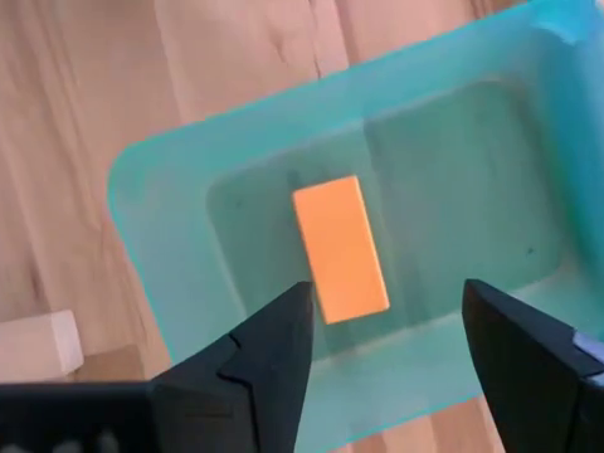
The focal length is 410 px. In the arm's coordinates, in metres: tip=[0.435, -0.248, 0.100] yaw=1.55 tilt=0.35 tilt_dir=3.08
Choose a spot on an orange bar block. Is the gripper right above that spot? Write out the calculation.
Orange bar block: pixel (340, 247)
Spot straight below the gripper: (376, 268)
Error right in the image ~ -0.015 m
Error up in the image ~ 0.010 m
Image right, in the arm's axes = (cos(yaw), sin(yaw)) = (cos(1.55), sin(1.55)) = (0.021, 1.000)
Image up, in the arm's axes = (-sin(yaw), cos(yaw)) = (-1.000, 0.021)
Move = error right * image right + error up * image up = -0.015 * (0.021, 1.000) + 0.010 * (-1.000, 0.021) = (-0.010, -0.015) m
New position = tip + move = (0.435, -0.248) + (-0.010, -0.015) = (0.425, -0.263) m
Distance to move = sqrt((-0.010)**2 + (-0.015)**2) = 0.018 m
Lined up (within 0.02 m)? 0.018 < 0.02, so yes
